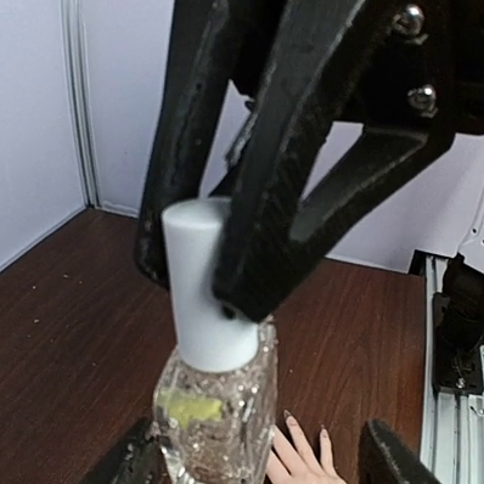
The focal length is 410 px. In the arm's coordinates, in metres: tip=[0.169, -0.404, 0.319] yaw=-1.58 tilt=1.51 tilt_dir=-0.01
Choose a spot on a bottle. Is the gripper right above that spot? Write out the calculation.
Bottle: at (217, 388)
Spot straight below the gripper: (260, 439)
Offset right in the image ≈ -0.009 m
Offset up in the image ≈ -0.007 m (as if seen from straight overhead; perspective puts the point's pixel above the landing spot)
Image right, in the arm's axes = (cos(yaw), sin(yaw)) = (cos(-1.58), sin(-1.58)) = (-0.009, -1.000)
Image up, in the arm's axes = (-sin(yaw), cos(yaw)) = (1.000, -0.009)
Move = offset right × image right + offset up × image up = -0.009 × (-0.009, -1.000) + (-0.007) × (1.000, -0.009) = (-0.007, 0.009) m
Target = tip + move = (0.169, -0.404) + (-0.007, 0.009) = (0.162, -0.395) m
Distance to move = √((-0.007)² + 0.009²) = 0.011 m
Lined up (within 0.02 m)? 0.011 < 0.02, so yes
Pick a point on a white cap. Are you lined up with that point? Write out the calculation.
White cap: at (217, 343)
Spot straight below the gripper: (260, 439)
Offset right in the image ≈ -0.009 m
Offset up in the image ≈ -0.003 m
Image right, in the arm's axes = (cos(yaw), sin(yaw)) = (cos(-1.58), sin(-1.58)) = (-0.009, -1.000)
Image up, in the arm's axes = (-sin(yaw), cos(yaw)) = (1.000, -0.009)
Move = offset right × image right + offset up × image up = -0.009 × (-0.009, -1.000) + (-0.003) × (1.000, -0.009) = (-0.003, 0.009) m
Target = tip + move = (0.169, -0.404) + (-0.003, 0.009) = (0.166, -0.395) m
Distance to move = √((-0.003)² + 0.009²) = 0.009 m
Lined up (within 0.02 m)? 0.009 < 0.02, so yes
